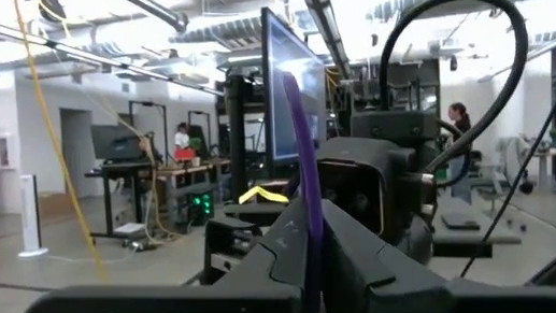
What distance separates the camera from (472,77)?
18.056ft

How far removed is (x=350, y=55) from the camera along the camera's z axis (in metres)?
4.898

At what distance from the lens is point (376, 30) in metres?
4.599

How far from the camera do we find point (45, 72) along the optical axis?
18.217ft

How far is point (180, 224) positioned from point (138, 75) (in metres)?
2.639

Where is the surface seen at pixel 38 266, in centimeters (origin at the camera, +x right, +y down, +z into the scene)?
(-241.1, 110.2, 344.4)

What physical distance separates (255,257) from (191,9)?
5.211m

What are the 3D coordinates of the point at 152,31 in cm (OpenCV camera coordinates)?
(-173.7, -172.1, 479.7)

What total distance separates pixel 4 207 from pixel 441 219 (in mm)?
6664

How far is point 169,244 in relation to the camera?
4180 millimetres

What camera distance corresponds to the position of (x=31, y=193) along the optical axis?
160.79 inches

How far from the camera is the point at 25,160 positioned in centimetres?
554.6

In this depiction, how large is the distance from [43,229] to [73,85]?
8.077ft

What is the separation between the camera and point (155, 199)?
15.466 feet

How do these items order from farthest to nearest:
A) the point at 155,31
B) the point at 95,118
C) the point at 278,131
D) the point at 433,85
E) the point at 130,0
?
the point at 95,118 > the point at 433,85 > the point at 155,31 > the point at 130,0 > the point at 278,131

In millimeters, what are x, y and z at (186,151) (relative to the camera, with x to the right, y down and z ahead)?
(-1395, -81, 5312)

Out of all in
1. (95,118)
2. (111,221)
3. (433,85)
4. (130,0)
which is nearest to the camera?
(130,0)

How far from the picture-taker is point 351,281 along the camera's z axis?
66mm

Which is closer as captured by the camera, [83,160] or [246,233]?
[246,233]

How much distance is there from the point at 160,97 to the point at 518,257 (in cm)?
543.3

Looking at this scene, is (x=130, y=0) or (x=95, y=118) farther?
(x=95, y=118)

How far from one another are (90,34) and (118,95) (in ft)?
4.113

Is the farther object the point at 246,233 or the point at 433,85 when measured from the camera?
the point at 433,85
